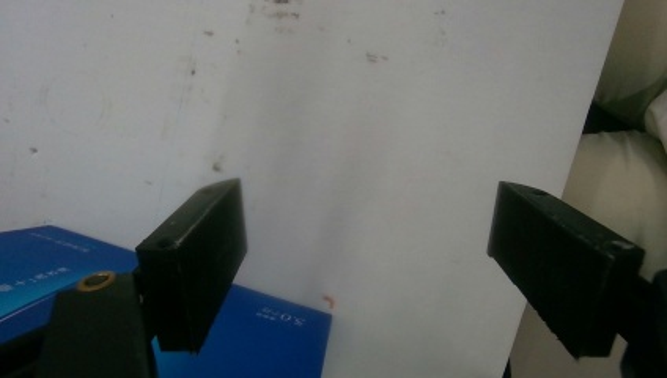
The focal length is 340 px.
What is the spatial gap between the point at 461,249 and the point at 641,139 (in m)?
0.305

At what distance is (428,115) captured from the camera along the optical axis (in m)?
0.252

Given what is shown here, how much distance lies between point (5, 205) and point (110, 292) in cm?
31.4

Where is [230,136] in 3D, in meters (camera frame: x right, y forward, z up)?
(-0.080, 0.263, 0.041)

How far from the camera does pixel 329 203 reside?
0.261 m

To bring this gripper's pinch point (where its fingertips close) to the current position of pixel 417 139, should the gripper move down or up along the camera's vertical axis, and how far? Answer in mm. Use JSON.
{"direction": "up", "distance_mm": 45}

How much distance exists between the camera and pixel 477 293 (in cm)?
25.8

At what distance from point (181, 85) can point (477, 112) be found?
8.86 inches

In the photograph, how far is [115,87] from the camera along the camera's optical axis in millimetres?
268

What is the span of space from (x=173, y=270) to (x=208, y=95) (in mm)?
220

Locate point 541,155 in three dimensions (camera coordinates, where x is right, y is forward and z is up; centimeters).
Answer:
(15.2, 24.9, 2.5)

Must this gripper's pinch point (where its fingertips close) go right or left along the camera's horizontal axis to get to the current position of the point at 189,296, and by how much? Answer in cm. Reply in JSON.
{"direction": "left", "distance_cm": 4.2}

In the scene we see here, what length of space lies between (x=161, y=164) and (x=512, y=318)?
29.6 centimetres

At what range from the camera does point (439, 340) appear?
0.262 metres

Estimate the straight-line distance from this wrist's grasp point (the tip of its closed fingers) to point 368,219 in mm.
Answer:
148

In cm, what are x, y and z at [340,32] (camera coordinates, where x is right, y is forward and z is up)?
(0.5, 25.3, 11.7)

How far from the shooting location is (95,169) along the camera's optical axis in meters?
0.273

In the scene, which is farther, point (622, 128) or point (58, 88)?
point (622, 128)

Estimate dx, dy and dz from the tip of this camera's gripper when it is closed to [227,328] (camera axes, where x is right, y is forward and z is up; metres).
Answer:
(-0.075, 0.094, -0.077)

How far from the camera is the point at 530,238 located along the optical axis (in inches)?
3.39

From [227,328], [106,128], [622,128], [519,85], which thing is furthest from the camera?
[622,128]

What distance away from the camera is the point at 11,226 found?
0.924ft

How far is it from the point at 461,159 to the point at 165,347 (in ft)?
0.747

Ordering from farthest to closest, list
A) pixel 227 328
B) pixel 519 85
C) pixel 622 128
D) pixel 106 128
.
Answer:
1. pixel 622 128
2. pixel 106 128
3. pixel 519 85
4. pixel 227 328

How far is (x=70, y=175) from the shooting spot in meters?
0.275

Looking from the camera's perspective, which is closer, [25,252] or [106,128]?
[25,252]
